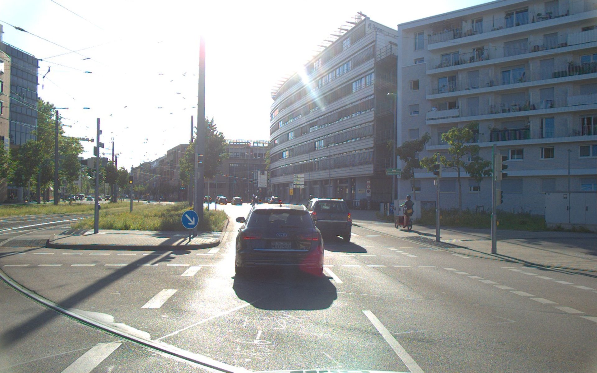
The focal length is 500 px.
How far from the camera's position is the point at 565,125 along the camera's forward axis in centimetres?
4862

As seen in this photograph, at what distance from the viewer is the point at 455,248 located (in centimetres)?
1890

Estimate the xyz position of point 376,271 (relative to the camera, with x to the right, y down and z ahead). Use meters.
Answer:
(1.68, 1.94, 11.61)

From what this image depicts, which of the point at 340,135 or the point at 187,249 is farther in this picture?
the point at 340,135

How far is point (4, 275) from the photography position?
9834mm

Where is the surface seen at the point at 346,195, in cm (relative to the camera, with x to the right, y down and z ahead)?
(643, 179, 7543)

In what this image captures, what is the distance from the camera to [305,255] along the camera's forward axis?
368 inches

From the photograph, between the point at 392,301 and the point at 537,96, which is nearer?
the point at 392,301

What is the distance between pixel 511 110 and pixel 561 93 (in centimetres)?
473

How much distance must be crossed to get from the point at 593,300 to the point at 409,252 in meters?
9.04

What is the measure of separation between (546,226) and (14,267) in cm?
2349

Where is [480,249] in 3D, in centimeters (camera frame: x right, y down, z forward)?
(656, 232, 1856)

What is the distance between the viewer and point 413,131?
2331 inches

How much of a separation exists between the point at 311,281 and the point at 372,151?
56.1 m

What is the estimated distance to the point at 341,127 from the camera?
73863mm

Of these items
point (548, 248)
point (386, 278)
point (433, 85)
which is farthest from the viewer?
point (433, 85)

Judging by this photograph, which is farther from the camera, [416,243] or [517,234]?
[517,234]

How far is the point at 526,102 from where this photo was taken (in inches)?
2027

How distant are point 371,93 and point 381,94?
7.48ft

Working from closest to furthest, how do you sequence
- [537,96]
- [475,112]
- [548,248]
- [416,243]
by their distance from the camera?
[548,248] < [416,243] < [537,96] < [475,112]

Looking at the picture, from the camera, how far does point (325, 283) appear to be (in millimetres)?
9624

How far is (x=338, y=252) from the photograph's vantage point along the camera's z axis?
16.2 m

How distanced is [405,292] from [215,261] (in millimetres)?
6097
